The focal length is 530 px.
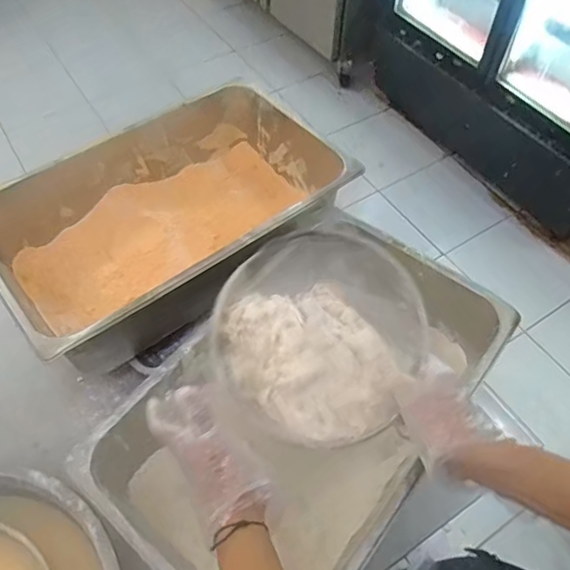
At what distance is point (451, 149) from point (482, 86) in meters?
0.280

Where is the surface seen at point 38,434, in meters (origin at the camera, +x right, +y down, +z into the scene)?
(-0.365, 0.220, 0.777)

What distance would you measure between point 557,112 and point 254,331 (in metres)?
1.720

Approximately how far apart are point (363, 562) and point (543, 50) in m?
1.811

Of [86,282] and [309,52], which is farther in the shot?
[309,52]

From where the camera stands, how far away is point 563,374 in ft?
5.655

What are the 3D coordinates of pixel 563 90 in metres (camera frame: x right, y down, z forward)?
(0.948, -0.663, 1.793)

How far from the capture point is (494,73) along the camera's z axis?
1.935 metres

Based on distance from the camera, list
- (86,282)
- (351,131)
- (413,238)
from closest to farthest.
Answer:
1. (86,282)
2. (413,238)
3. (351,131)

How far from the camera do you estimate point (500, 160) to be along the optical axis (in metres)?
2.039

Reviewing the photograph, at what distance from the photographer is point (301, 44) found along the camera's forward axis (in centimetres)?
255.2

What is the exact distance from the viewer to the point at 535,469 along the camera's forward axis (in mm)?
475

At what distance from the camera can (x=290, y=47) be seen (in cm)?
265.9

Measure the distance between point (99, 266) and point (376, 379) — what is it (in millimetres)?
498

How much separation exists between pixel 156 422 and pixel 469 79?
1.908 m

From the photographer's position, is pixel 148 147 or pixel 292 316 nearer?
pixel 292 316

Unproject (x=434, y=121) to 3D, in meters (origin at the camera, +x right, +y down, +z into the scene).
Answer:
(0.626, -0.681, 2.198)

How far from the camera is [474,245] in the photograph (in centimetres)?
216.7

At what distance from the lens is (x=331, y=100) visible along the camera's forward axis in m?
2.526

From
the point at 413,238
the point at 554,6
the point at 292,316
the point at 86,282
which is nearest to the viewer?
the point at 292,316

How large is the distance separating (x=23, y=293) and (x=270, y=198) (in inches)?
17.42

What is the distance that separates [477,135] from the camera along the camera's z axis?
2070 mm

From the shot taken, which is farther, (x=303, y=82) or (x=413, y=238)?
(x=303, y=82)
